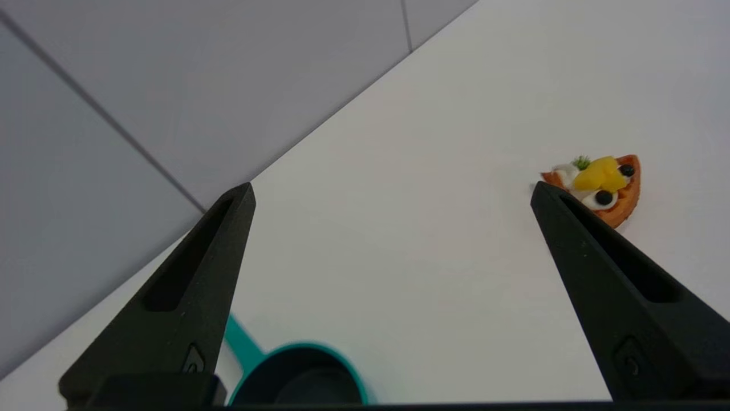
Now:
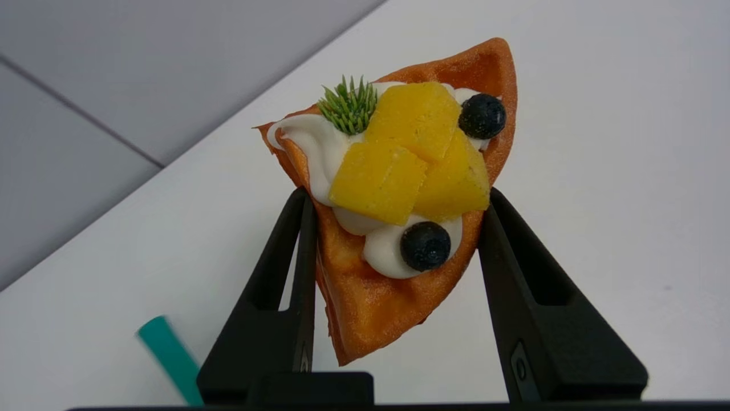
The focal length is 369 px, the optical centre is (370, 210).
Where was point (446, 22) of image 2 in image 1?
[421, 92]
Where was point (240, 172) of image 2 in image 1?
[274, 205]
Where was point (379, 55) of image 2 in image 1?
[374, 118]
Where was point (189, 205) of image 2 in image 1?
hidden
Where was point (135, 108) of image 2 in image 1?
[202, 161]
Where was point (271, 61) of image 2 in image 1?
[296, 130]
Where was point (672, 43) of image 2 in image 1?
[583, 84]
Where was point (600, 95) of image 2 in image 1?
[536, 122]
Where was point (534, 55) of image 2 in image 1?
[485, 104]
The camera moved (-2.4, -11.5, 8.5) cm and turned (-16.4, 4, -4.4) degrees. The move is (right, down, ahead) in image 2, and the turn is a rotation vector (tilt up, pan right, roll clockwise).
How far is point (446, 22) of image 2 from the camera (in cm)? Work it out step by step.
In image 1: (421, 92)
Lens distortion: small
Corrected for the turn = (421, 92) rotated by (16.4, -4, 4.4) degrees = (415, -34)
Disparity in y = -34 - 22 = -56 px
Pixels from centre = -34 - 210 = -244 px
Depth = (focal length × move down - pixels from centre × move ahead) / disparity = (369 × (-11.5) - (-244) × 8.5) / (-56) = (-4243.5 - (-2074)) / (-56) = -2169.5 / (-56) = 38.7 cm
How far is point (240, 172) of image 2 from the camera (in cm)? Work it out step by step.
In image 1: (274, 205)
Lens distortion: small
Corrected for the turn = (274, 205) rotated by (16.4, -4, 4.4) degrees = (245, 86)
Disparity in y = 86 - 172 = -86 px
Pixels from centre = 86 - 210 = -124 px
Depth = (focal length × move down - pixels from centre × move ahead) / disparity = (369 × (-11.5) - (-124) × 8.5) / (-86) = (-4243.5 - (-1054)) / (-86) = -3189.5 / (-86) = 37.1 cm
